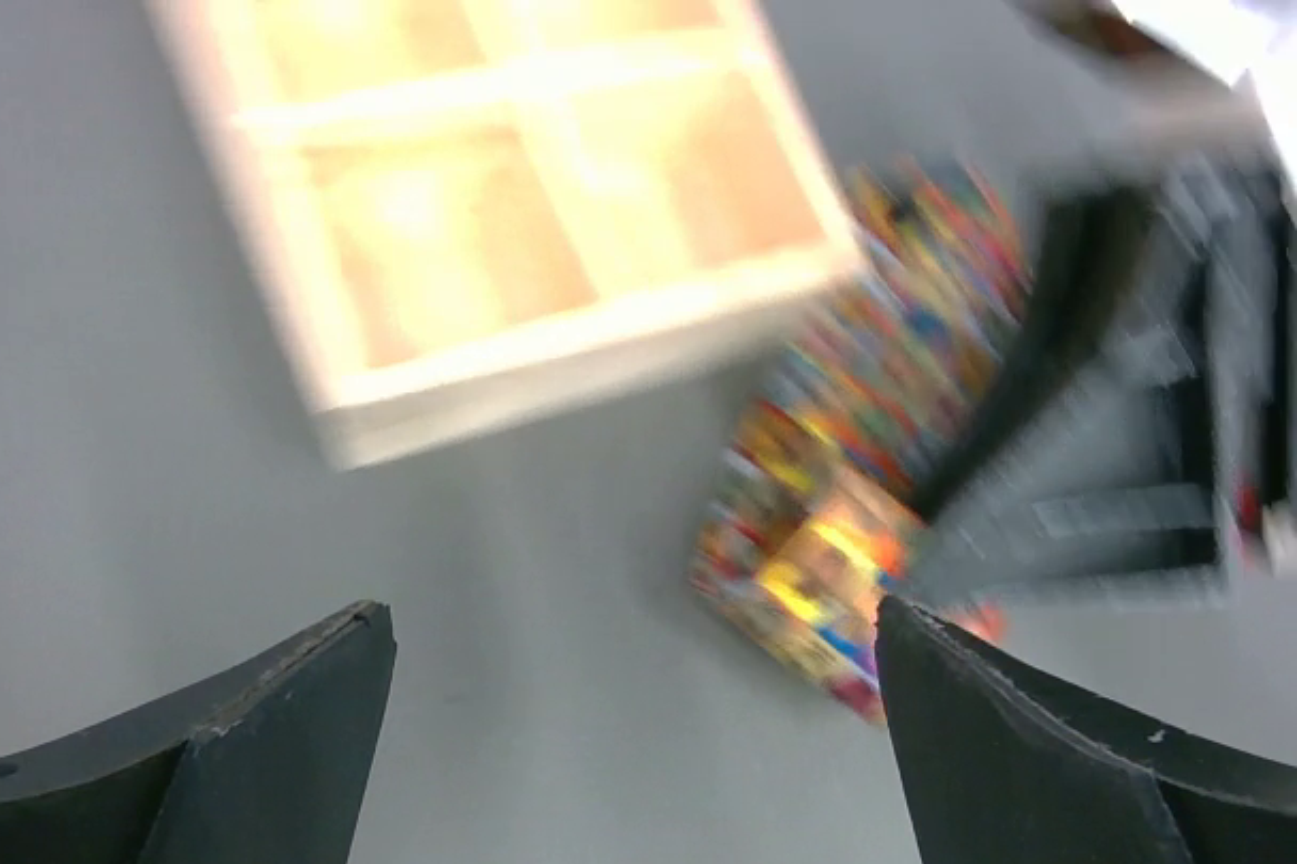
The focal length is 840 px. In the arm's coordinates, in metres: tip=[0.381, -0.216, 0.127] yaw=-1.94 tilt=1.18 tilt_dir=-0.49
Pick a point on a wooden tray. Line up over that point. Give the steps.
Wooden tray: pixel (517, 208)
Going straight down, the gripper lands at: (539, 679)
Gap right in the picture: about -0.014 m
Gap up in the picture: about 0.154 m
Picture right, in the arm's axes = (cos(yaw), sin(yaw)) = (cos(-1.94), sin(-1.94)) = (-0.361, -0.933)
Picture up, in the arm's axes = (-sin(yaw), cos(yaw)) = (0.933, -0.361)
Move = gap right * picture right + gap up * picture up = -0.014 * (-0.361, -0.933) + 0.154 * (0.933, -0.361) = (0.149, -0.043) m
Target = tip + move = (0.381, -0.216) + (0.149, -0.043) = (0.530, -0.259) m
Length of the move = sqrt(0.149^2 + (-0.043)^2) = 0.155 m
Lined up to begin with (within 0.02 m)? 0.155 >= 0.02, so no
